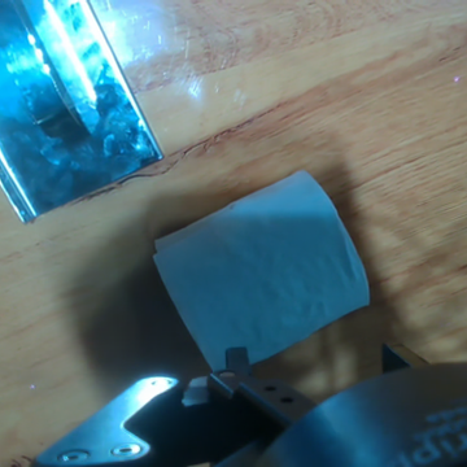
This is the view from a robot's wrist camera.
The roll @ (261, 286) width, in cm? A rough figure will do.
Approx. 11 cm.
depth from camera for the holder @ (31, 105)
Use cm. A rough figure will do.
Approx. 37 cm.
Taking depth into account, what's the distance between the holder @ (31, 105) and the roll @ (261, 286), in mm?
Approx. 186 mm.
